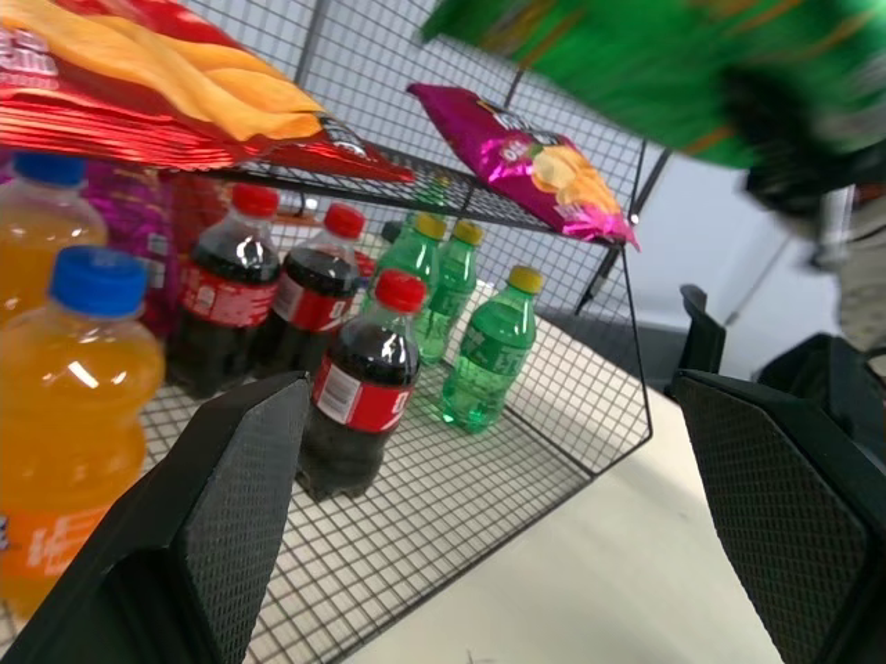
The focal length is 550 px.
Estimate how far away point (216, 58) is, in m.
0.178
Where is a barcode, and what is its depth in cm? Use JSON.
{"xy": [339, 393], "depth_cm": 32.1}
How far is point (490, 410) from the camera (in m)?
0.492
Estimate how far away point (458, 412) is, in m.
0.490
